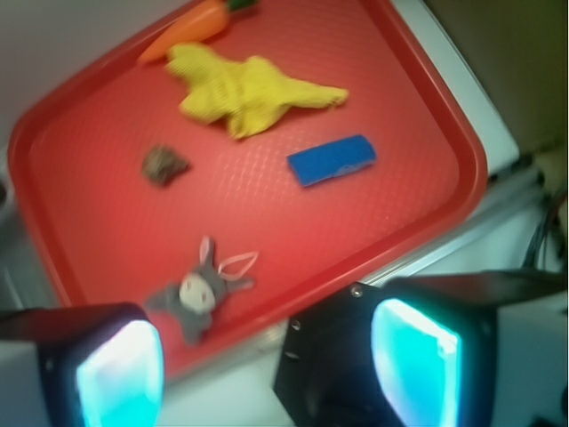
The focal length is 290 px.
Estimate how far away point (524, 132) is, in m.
0.248
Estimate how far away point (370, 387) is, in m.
0.235
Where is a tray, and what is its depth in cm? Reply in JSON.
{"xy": [99, 231], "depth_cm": 28.8}
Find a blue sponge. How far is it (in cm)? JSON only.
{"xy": [333, 159], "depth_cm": 25.0}
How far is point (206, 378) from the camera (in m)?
0.276
